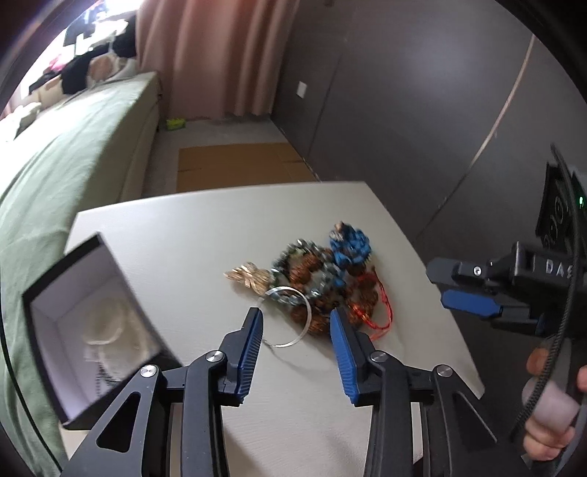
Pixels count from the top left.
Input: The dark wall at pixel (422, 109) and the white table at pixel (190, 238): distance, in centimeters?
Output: About 68.1 centimeters.
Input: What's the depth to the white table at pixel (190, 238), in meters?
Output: About 0.215 meters.
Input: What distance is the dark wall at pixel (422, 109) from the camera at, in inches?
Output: About 18.9 inches.
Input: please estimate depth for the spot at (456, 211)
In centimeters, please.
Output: About 48.1 centimeters.
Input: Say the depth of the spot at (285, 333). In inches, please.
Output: About 7.2 inches.
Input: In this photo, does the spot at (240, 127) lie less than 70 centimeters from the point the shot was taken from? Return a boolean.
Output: False
